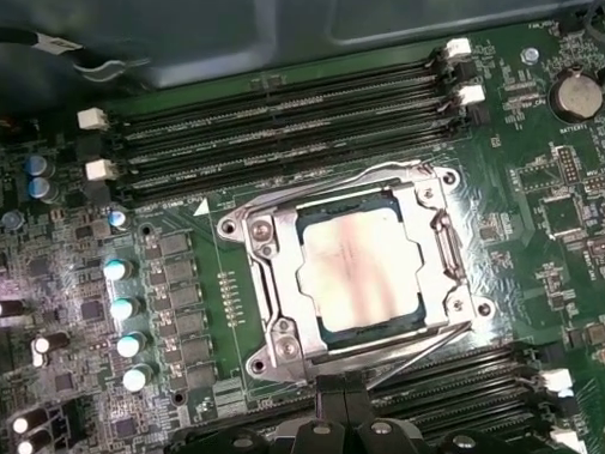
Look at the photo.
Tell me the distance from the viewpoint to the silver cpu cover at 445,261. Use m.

0.19m

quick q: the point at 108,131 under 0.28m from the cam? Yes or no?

yes

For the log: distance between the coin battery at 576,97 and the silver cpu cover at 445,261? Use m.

0.09m

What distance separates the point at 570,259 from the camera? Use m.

0.20m

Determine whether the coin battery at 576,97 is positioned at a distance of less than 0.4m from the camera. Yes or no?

yes

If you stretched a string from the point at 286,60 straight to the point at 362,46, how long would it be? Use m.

0.03m

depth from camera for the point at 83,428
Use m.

0.18m

